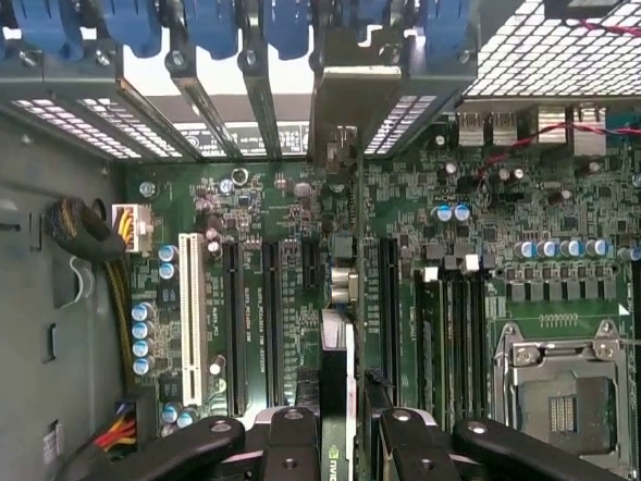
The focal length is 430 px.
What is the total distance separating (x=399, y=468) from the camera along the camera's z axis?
83mm

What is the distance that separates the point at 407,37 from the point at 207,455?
0.396ft

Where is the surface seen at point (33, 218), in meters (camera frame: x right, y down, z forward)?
(-0.107, -0.008, 0.158)

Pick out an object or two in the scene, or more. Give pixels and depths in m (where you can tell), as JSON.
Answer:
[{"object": "gpu", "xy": [335, 466]}, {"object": "processor socket", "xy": [567, 397], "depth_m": 0.234}]

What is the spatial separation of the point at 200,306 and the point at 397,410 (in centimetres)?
13.4

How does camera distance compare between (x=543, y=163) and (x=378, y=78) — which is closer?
(x=378, y=78)

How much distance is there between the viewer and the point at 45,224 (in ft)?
0.54

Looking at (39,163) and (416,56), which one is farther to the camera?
(39,163)

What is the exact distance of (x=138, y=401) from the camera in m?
0.20

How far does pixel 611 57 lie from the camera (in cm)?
16.1

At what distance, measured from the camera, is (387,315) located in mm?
229

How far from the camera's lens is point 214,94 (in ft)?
0.46

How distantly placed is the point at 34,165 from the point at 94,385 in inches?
4.06

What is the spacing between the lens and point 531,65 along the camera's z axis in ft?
0.55

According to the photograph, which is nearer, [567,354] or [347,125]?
[347,125]

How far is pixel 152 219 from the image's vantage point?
22.7 centimetres

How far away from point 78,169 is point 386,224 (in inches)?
6.02

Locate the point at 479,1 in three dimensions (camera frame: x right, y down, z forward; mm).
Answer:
(45, -67, 120)
